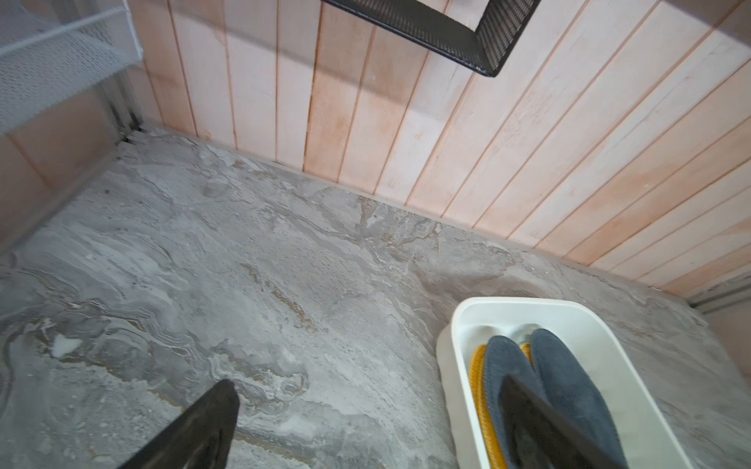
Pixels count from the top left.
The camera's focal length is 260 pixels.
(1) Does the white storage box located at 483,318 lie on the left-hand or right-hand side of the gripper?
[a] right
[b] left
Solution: a
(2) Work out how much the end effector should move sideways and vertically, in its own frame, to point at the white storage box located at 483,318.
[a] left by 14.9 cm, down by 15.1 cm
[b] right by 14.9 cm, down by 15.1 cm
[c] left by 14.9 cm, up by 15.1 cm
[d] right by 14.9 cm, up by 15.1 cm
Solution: b
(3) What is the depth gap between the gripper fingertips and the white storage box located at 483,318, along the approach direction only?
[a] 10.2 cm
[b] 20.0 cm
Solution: b
